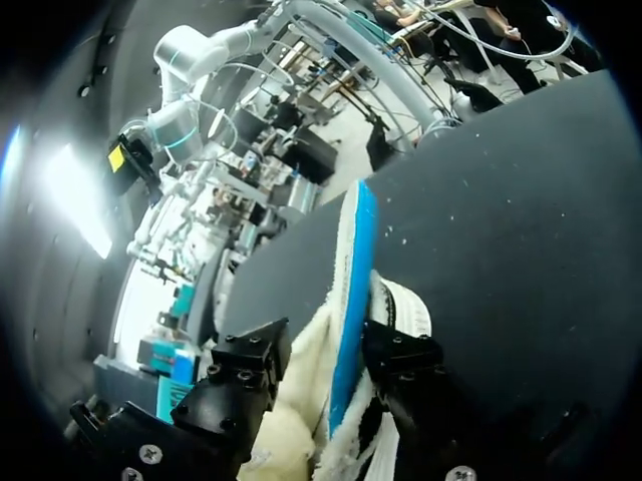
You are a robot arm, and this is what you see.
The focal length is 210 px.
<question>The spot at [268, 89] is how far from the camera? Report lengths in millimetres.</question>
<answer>3726 millimeters.</answer>
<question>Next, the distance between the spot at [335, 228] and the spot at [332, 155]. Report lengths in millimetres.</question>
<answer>2151 millimeters.</answer>
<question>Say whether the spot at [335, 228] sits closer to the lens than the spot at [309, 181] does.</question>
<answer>Yes.</answer>
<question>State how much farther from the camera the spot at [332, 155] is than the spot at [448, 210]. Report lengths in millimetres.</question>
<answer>2040 millimeters.</answer>
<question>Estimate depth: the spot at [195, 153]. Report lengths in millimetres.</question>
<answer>446 millimeters.</answer>
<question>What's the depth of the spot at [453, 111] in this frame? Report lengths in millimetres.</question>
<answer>741 millimeters.</answer>
